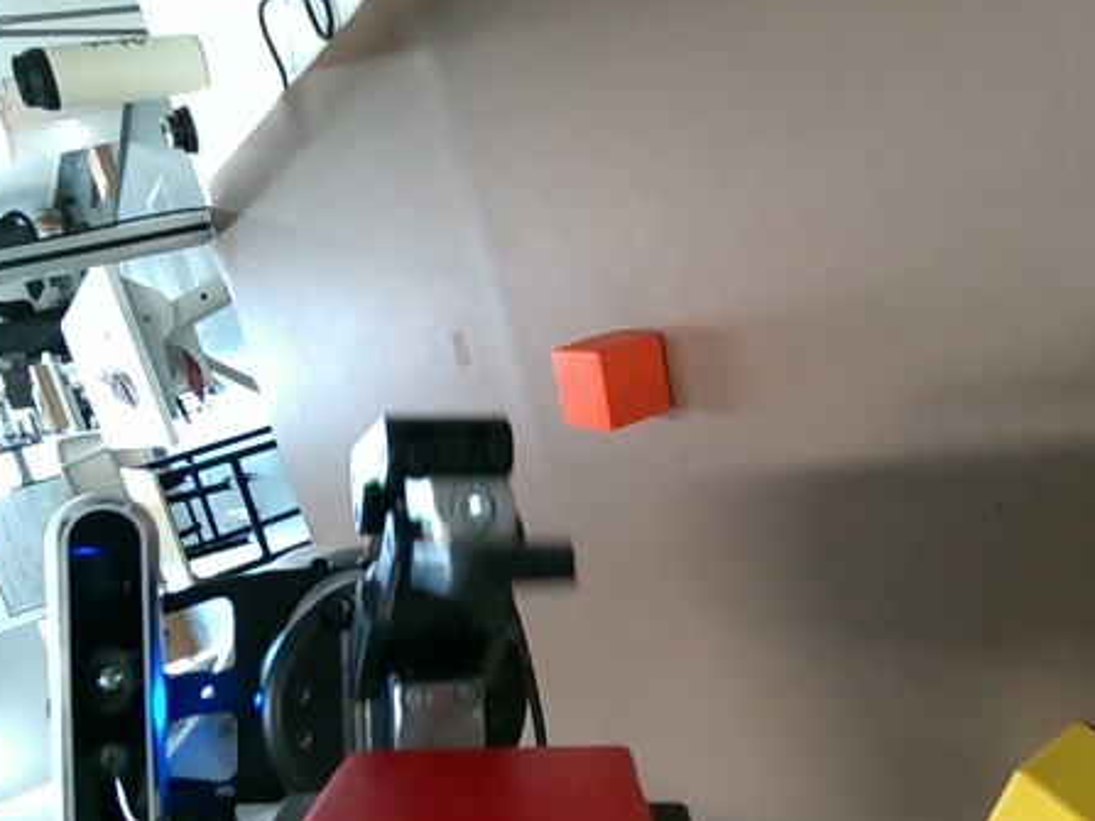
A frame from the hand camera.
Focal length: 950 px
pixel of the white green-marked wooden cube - not visible
pixel of the yellow cube - x=1086, y=814
